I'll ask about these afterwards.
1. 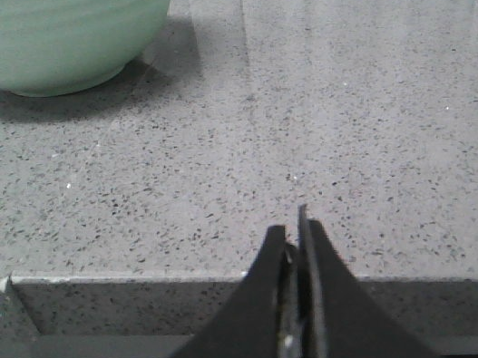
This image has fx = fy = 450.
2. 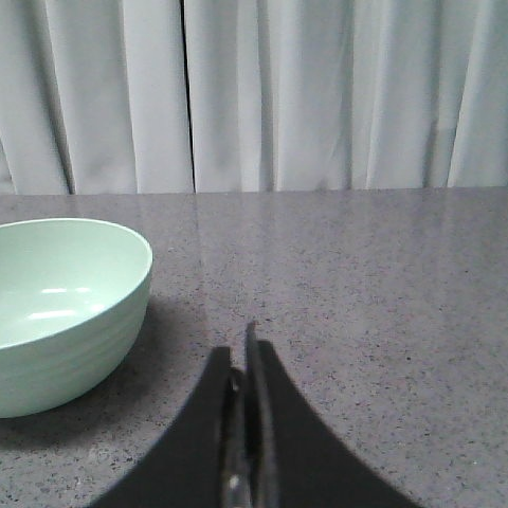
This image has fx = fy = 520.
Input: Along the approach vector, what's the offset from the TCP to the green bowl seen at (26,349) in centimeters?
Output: I'd say 16.5 centimetres.
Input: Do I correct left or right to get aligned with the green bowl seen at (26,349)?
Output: Left, as far as I can tell.
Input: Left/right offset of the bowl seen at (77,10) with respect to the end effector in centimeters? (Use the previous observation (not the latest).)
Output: That's 12.0 centimetres to the left.
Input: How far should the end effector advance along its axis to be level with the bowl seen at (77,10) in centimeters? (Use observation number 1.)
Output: Looks like 15.9 centimetres.
